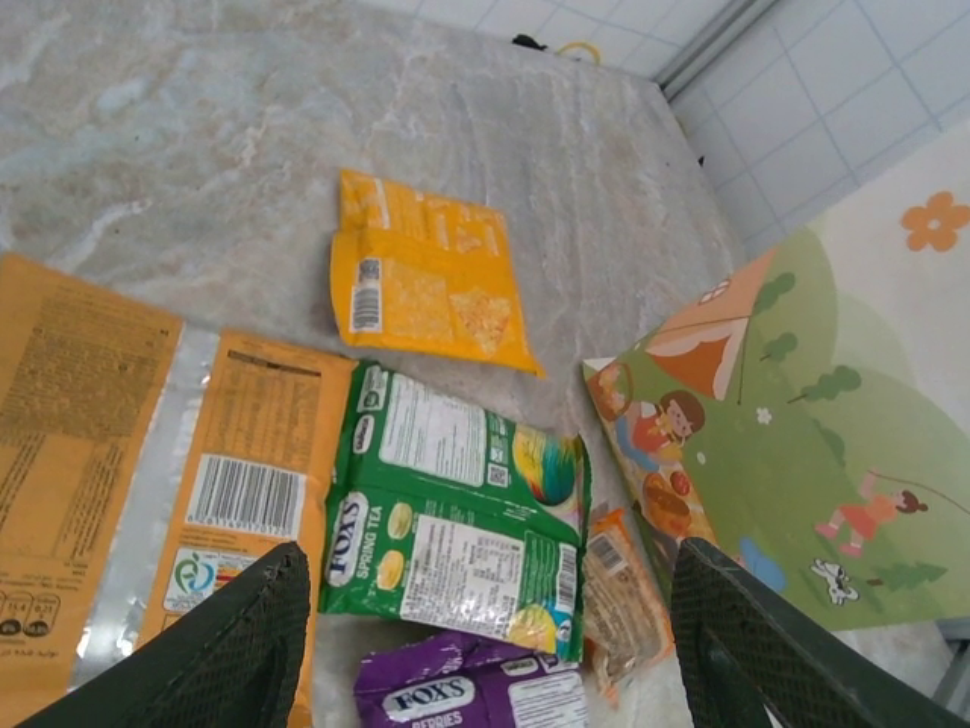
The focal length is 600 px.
If a tool sweeps the red-yellow packet near (628,622) rightward in the camera image, does the red-yellow packet near (628,622) get closer to the green packet near (459,507)?
no
Suppose a light puff of air blows the green packet near (459,507) slightly toward the camera's left. Do the green packet near (459,507) and the red-yellow packet near (628,622) end up further apart or closer together?
further apart
